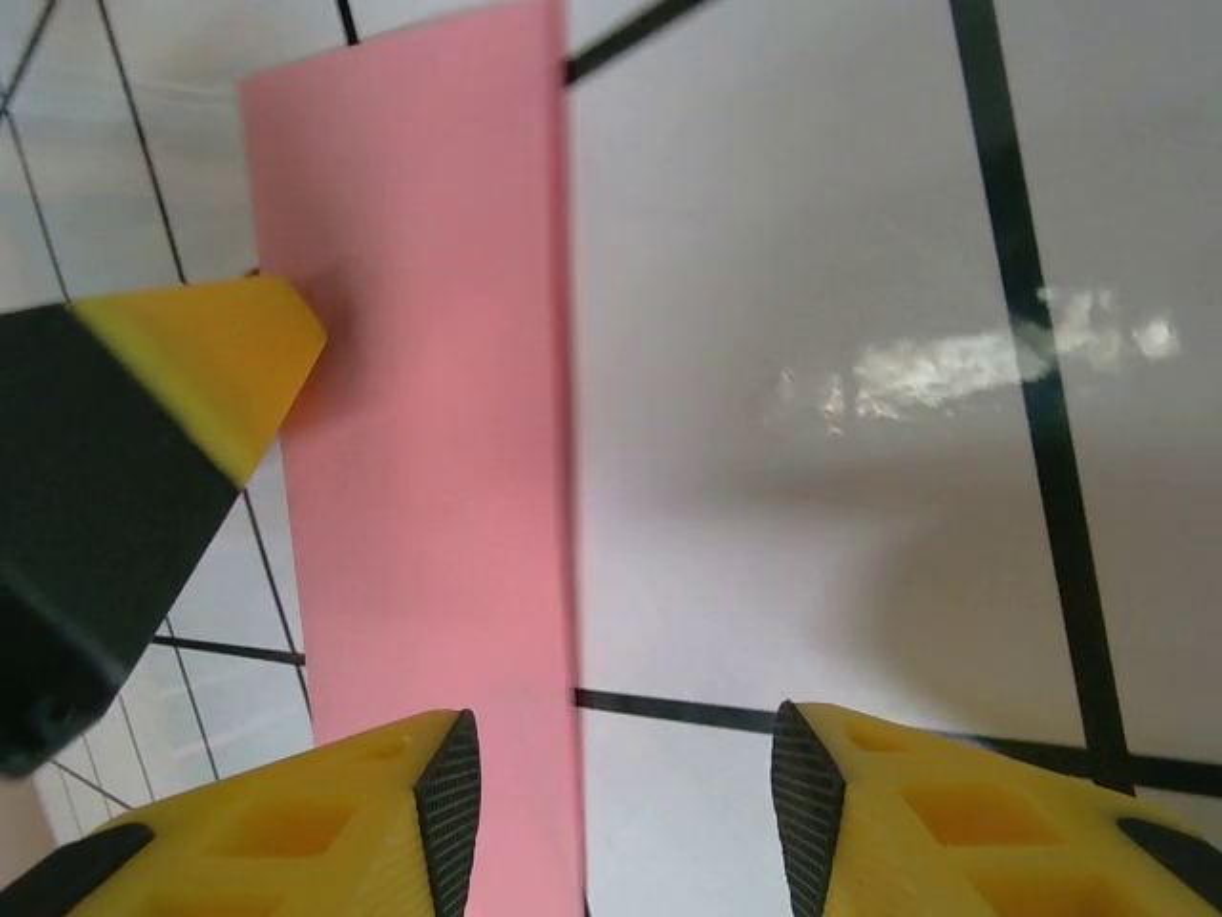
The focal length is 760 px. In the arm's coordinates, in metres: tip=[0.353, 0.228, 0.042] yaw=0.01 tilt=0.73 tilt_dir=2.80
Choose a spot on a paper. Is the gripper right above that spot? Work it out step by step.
Paper: at (421, 421)
Going straight down, the gripper lands at: (745, 659)
Gap right in the picture ≈ -0.073 m
Gap up in the picture ≈ 0.030 m
Picture right, in the arm's axes = (cos(yaw), sin(yaw)) = (cos(0.01), sin(0.01)) = (1.000, 0.010)
Picture up, in the arm's axes = (-sin(yaw), cos(yaw)) = (-0.010, 1.000)
Move = gap right × picture right + gap up × picture up = -0.073 × (1.000, 0.010) + 0.030 × (-0.010, 1.000) = (-0.073, 0.029) m
Goal = tip + move = (0.353, 0.228) + (-0.073, 0.029) = (0.280, 0.257) m
Length of the move = √((-0.073)² + 0.029²) = 0.079 m
Lined up (within 0.02 m)? 0.079 ≥ 0.02, so no
